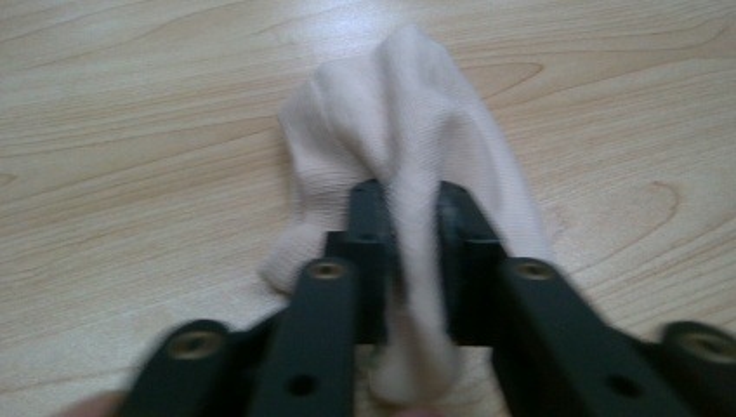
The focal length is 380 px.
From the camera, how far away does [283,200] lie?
11.9cm

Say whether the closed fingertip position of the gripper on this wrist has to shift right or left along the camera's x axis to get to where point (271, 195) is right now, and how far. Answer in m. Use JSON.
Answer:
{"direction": "left", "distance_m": 0.040}

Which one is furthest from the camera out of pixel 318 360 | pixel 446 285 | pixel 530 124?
pixel 530 124

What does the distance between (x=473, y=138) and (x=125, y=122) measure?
116 mm

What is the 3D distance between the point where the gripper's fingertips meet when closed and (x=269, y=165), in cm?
4.8

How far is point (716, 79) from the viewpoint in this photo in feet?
0.494

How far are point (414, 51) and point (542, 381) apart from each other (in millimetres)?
85

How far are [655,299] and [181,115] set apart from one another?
0.162 m

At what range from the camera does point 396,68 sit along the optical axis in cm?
9.9

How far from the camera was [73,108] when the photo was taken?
131 millimetres

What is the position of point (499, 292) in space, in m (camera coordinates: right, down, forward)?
(0.024, 0.016, 0.070)

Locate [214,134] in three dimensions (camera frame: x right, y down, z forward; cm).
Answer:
(-5.3, -2.5, 12.9)

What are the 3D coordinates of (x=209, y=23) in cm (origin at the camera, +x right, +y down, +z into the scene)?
(-6.5, -7.6, 15.3)

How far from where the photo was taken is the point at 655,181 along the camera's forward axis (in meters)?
0.127

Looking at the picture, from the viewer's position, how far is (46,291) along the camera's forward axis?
10.3 cm

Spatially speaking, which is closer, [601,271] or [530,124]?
[601,271]

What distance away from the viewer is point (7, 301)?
0.101 m

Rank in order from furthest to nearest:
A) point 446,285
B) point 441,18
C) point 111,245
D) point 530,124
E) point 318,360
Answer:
point 441,18 → point 530,124 → point 111,245 → point 446,285 → point 318,360

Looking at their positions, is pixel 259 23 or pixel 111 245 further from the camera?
pixel 259 23

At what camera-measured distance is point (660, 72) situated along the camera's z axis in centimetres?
15.1

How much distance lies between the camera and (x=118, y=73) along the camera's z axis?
13.9cm

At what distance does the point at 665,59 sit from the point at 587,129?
0.187 feet

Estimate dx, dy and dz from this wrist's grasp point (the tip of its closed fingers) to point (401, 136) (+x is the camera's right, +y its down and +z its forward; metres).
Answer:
(-0.002, -0.025, -0.023)

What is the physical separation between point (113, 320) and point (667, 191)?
17.5 cm

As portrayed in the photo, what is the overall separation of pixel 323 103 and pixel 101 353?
87 millimetres

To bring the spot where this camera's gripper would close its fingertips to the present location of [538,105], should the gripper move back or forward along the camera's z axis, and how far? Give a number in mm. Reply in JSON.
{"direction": "forward", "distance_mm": 27}

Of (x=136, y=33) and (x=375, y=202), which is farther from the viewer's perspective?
(x=136, y=33)
